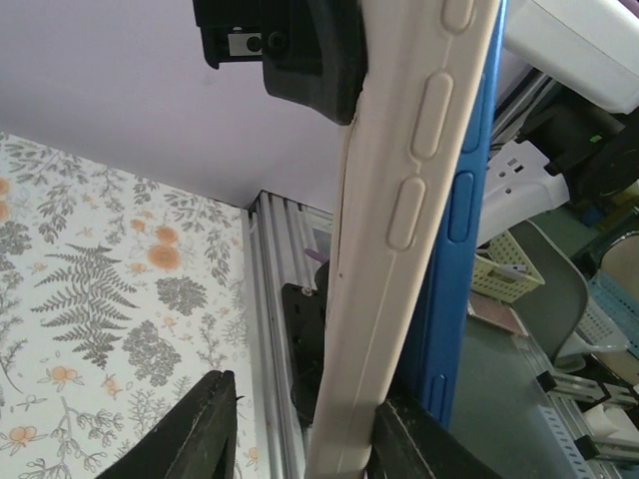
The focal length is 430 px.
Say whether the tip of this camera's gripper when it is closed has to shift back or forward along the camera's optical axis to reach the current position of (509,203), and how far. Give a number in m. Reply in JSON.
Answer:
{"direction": "forward", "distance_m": 0.297}

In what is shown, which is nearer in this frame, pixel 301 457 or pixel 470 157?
pixel 470 157

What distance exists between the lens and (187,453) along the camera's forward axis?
0.06 meters

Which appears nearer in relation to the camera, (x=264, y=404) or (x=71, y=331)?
(x=71, y=331)

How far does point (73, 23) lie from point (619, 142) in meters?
0.60

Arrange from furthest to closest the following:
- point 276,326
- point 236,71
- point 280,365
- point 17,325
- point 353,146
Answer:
1. point 236,71
2. point 276,326
3. point 280,365
4. point 17,325
5. point 353,146

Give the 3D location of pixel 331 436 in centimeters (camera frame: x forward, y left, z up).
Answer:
(8.2, -0.2, -3.7)

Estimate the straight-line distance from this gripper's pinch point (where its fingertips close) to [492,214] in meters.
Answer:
0.35

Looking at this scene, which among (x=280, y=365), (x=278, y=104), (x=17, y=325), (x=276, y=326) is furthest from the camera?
(x=278, y=104)

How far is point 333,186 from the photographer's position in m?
0.78

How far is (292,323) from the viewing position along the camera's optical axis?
0.54m

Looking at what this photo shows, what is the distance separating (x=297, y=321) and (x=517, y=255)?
586 mm

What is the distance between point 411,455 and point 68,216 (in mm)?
533

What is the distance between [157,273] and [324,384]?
18.34 inches

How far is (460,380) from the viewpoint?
26.60 inches

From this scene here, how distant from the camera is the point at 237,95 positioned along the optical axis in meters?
0.63

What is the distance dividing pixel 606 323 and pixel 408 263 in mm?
1370

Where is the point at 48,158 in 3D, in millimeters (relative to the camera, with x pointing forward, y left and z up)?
(538, 353, 106)

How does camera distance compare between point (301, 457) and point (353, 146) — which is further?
point (301, 457)

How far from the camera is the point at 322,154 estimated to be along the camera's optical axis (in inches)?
28.60

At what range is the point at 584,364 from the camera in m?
1.11

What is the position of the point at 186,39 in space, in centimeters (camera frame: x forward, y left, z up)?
(56.0, 17.7, 26.6)

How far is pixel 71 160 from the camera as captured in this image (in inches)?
21.97

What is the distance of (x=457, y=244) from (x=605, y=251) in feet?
5.68

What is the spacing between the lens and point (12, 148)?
51.7cm

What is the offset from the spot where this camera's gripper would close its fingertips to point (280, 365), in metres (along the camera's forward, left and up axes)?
(0.408, 0.043, -0.113)

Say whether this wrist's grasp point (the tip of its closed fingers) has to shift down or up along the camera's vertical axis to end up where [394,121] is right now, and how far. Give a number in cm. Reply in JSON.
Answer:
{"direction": "up", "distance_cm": 5.1}
